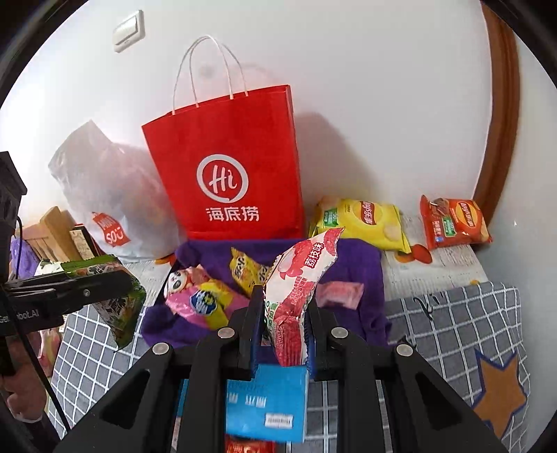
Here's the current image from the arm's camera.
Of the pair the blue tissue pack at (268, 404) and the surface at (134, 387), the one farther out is the blue tissue pack at (268, 404).
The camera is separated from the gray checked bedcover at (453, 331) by 0.221 m.
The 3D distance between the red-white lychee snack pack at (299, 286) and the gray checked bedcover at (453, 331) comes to 0.304 m.
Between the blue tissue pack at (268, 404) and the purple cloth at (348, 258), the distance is 0.250 m.
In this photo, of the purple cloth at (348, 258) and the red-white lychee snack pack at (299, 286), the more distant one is the purple cloth.
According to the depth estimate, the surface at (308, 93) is 0.313 m from the camera.
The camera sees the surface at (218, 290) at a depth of 0.267 m.
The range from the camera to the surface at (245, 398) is 0.164 m.
